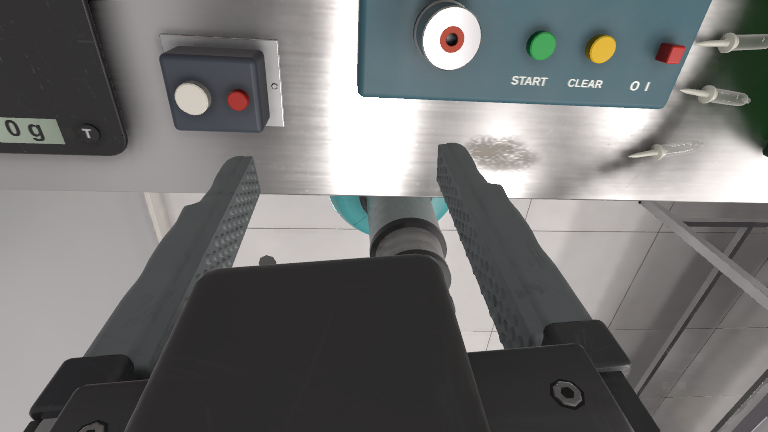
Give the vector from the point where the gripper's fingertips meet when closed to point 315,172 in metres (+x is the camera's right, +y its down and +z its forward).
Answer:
(-0.058, -0.026, 0.259)

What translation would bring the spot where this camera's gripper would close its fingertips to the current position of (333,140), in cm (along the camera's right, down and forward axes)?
(-3.7, -5.7, 24.1)

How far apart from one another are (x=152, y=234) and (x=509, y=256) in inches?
60.40

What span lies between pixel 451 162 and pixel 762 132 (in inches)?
19.42

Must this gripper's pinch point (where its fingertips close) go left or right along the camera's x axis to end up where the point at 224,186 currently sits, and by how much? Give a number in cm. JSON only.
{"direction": "left", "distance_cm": 4.0}

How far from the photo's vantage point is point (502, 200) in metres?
0.123

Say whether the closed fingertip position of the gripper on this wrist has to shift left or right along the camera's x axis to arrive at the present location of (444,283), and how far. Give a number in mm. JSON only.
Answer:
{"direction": "right", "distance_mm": 22}

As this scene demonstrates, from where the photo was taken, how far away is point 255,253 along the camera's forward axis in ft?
5.244

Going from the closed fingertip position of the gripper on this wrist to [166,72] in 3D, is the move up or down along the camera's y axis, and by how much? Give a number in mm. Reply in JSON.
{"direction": "up", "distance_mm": 95}

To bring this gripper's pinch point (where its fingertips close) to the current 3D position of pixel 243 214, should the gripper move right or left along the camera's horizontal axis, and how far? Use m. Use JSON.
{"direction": "left", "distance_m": 0.035}

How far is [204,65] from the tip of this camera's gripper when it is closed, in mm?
222

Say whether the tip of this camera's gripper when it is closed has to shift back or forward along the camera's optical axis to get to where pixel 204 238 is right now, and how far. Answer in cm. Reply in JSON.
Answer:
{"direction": "back", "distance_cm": 5.4}

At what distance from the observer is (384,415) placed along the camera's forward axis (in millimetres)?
33

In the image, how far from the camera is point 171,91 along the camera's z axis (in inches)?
12.85

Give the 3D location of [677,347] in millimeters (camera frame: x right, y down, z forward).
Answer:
(1576, 706, 2134)

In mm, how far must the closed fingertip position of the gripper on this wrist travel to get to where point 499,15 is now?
222

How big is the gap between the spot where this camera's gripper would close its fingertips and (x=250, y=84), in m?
0.207

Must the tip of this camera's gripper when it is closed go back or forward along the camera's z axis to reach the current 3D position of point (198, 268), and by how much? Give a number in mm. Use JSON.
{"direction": "back", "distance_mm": 64}

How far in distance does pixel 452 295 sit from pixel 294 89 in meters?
1.557

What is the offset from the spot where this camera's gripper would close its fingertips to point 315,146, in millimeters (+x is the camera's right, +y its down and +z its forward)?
(-56, -52, 243)
